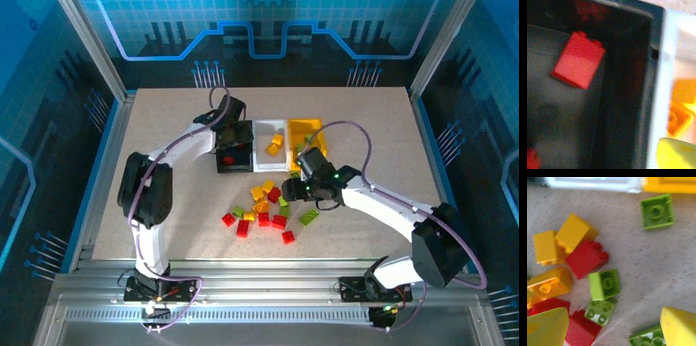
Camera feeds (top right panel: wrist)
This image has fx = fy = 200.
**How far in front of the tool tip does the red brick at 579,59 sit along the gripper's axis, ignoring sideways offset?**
0.08 m.

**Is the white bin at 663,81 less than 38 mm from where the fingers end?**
No.

